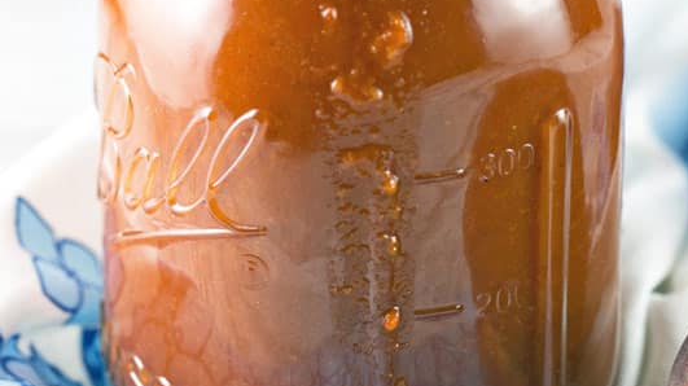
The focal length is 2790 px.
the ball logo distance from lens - 421 mm
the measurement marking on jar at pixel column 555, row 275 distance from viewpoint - 433 mm
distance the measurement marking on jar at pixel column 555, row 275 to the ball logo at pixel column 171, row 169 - 61 mm
